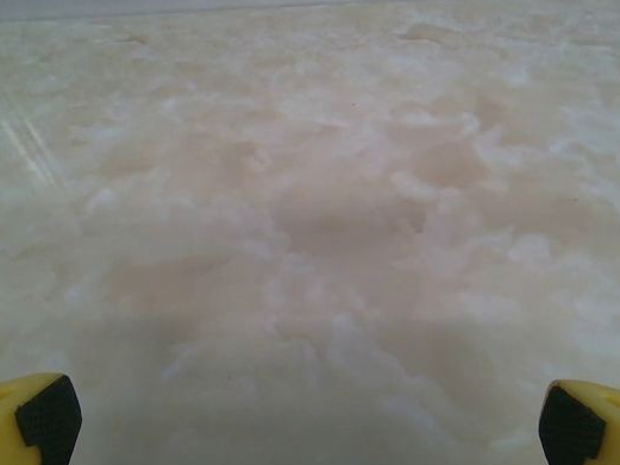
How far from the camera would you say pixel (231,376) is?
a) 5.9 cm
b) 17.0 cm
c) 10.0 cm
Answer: b
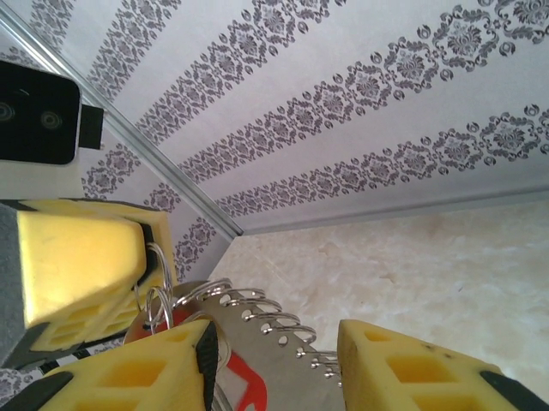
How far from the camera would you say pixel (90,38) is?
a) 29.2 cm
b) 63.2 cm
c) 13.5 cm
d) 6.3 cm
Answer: b
